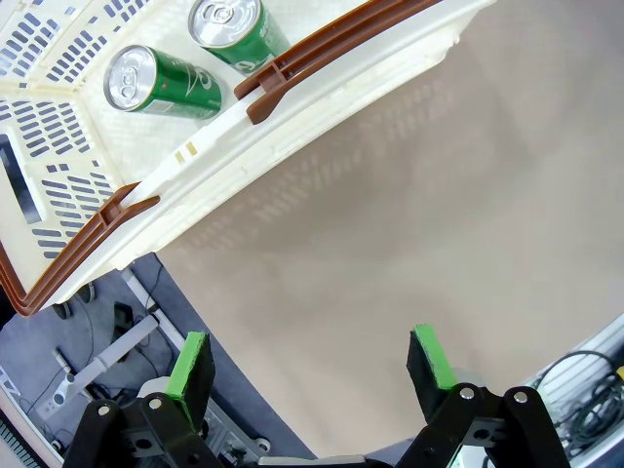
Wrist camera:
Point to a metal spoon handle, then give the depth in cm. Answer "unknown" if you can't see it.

unknown

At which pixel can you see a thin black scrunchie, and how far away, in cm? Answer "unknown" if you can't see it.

unknown

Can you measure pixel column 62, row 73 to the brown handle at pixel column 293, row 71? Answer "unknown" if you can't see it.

roughly 35.6cm

